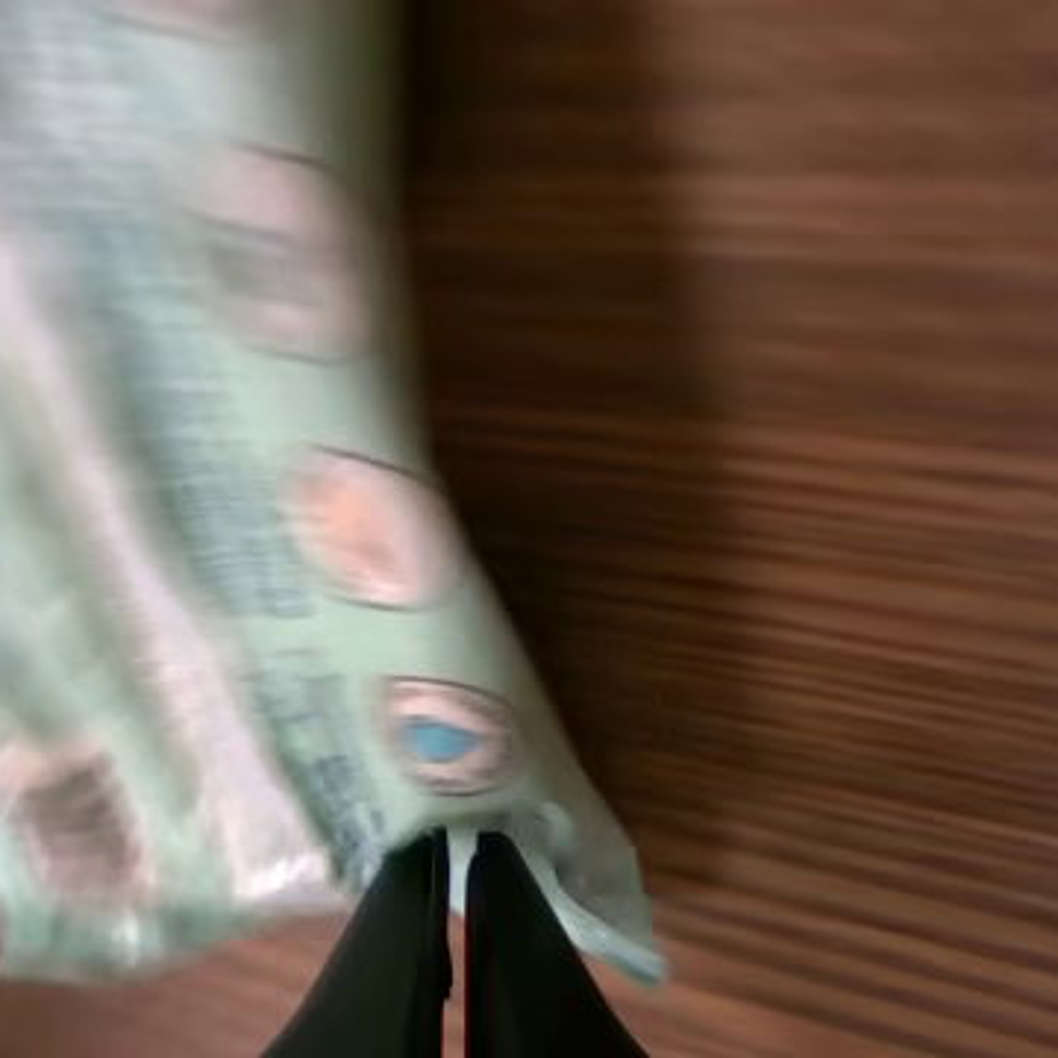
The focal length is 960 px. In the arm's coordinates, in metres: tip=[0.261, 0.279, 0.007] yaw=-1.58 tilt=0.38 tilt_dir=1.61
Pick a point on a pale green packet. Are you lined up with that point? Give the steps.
Pale green packet: at (142, 148)
Spot straight below the gripper: (506, 779)
Offset right in the picture ≈ -0.032 m
Offset up in the picture ≈ 0.067 m
Picture right, in the arm's axes = (cos(yaw), sin(yaw)) = (cos(-1.58), sin(-1.58)) = (-0.009, -1.000)
Picture up, in the arm's axes = (-sin(yaw), cos(yaw)) = (1.000, -0.009)
Move = offset right * picture right + offset up * picture up = -0.032 * (-0.009, -1.000) + 0.067 * (1.000, -0.009) = (0.067, 0.031) m
New position = tip + move = (0.261, 0.279) + (0.067, 0.031) = (0.328, 0.310) m
Length of the move = sqrt(0.067^2 + 0.031^2) = 0.074 m
Lined up (within 0.02 m)? 0.074 >= 0.02, so no
